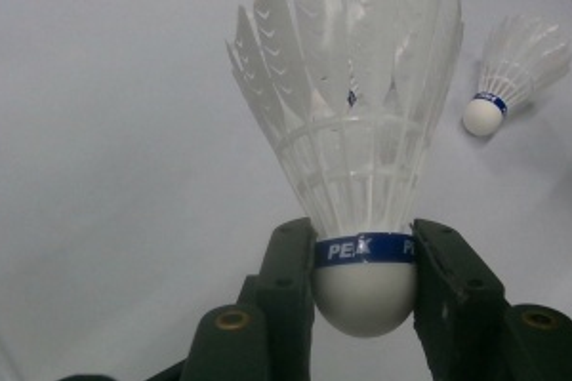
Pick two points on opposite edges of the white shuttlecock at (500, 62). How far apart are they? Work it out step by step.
True size ≈ 5.0 cm
Endpoints: (485, 44), (528, 97)
Size in pixels = sqrt((528 - 485)^2 + (97 - 44)^2) = 68 px
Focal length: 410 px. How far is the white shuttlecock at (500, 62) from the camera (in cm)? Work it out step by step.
Distance = focal length * true size / size in pixels = 410 * 5.0 / 68 = 30.1 cm
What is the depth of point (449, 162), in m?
0.281
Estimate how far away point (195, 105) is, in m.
0.243
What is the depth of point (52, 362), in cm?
17.4
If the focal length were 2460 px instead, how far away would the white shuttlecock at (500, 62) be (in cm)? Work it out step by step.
Distance = focal length * true size / size in pixels = 2460 * 5.0 / 68 = 180.9 cm
